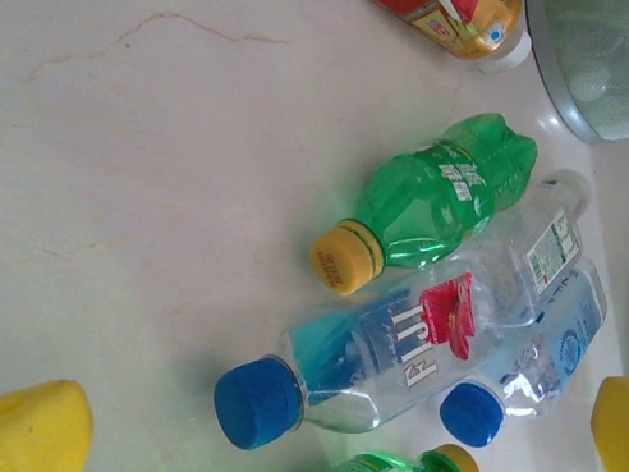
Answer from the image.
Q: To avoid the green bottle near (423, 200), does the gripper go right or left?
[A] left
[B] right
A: A
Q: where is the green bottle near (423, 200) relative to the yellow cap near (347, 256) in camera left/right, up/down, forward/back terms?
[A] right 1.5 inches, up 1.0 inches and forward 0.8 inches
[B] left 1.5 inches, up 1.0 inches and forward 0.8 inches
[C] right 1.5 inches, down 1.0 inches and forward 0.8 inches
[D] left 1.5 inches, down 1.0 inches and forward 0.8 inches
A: A
